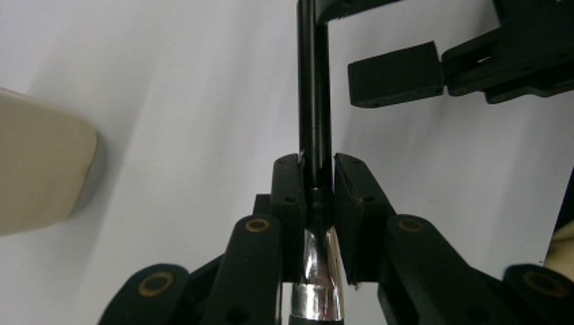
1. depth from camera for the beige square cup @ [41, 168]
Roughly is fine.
approx. 167 mm
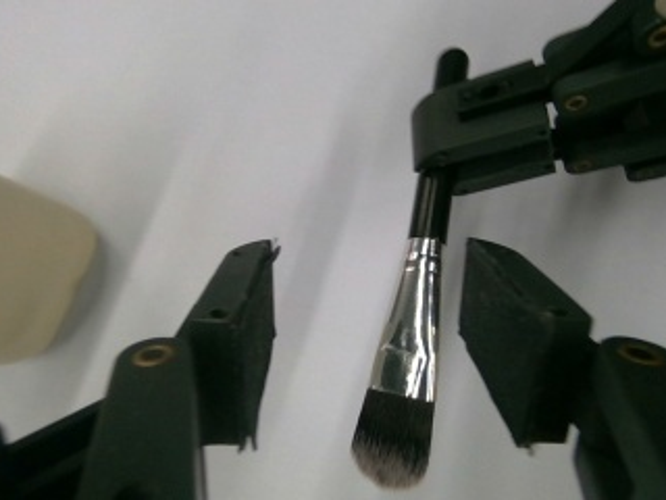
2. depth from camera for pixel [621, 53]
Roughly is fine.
approx. 110 mm
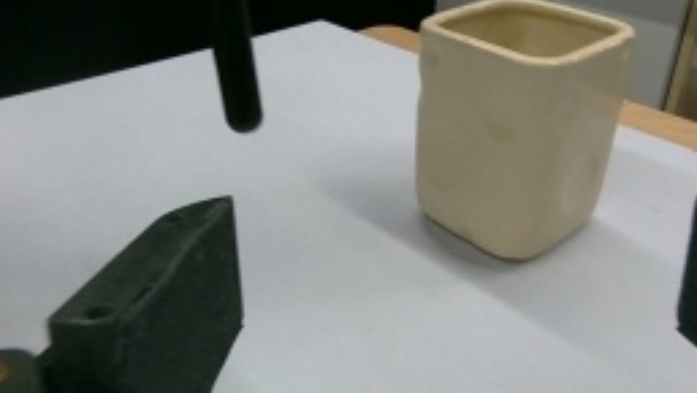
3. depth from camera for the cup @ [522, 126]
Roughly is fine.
approx. 238 mm
